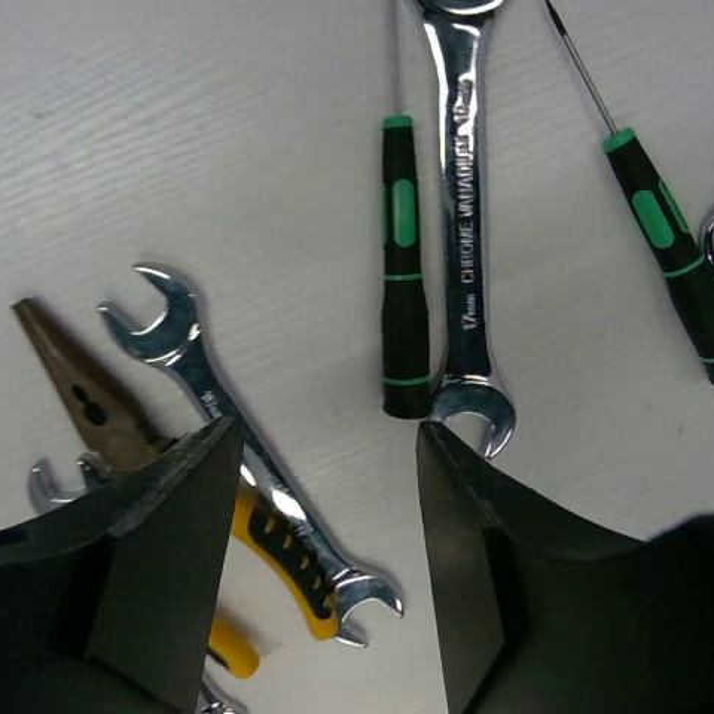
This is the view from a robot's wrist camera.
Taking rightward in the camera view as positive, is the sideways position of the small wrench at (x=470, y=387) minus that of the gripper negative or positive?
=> positive
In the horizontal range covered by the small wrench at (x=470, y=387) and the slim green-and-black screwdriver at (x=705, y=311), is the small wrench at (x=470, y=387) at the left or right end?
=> left
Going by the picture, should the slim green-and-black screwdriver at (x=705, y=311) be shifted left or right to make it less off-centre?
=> left
